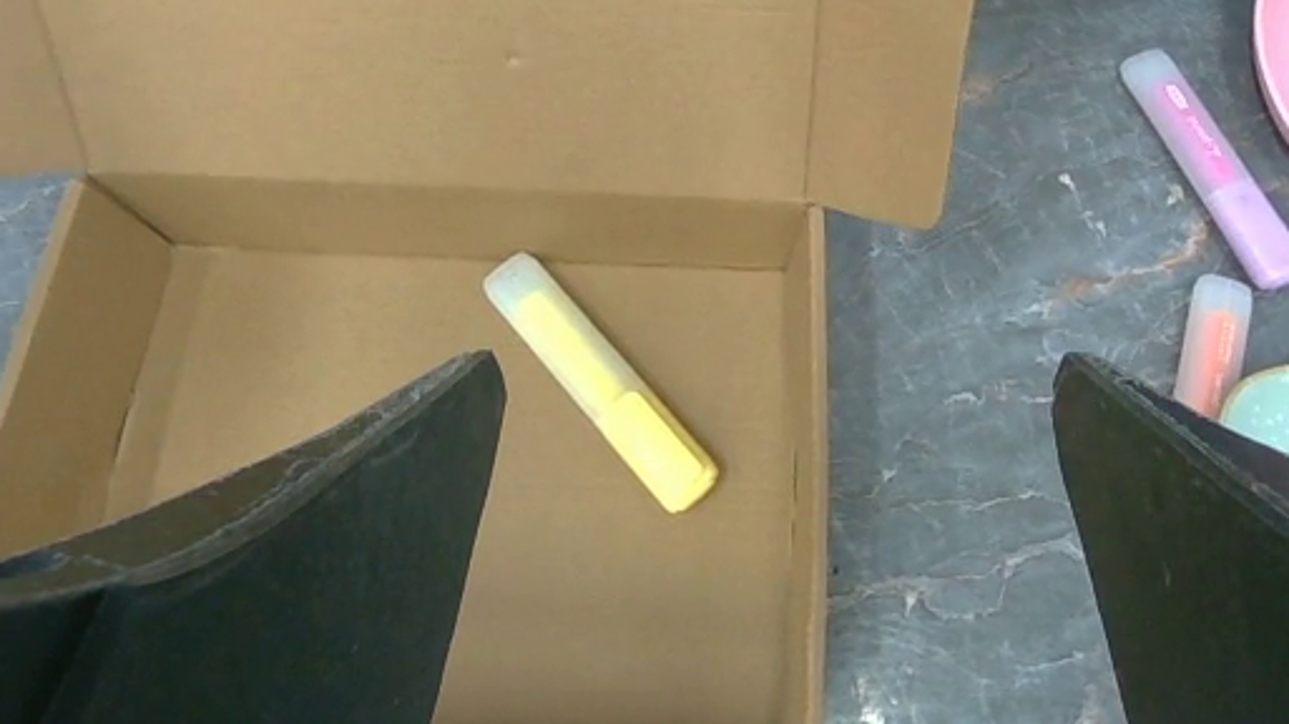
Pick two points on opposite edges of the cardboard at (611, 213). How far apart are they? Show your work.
Physical span ≈ 29.6 cm
Edges: (66, 213), (935, 213)
Apparent span = 935 - 66 = 869 px
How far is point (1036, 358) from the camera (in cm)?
39.2
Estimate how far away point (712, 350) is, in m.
0.386
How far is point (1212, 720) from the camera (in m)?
0.095
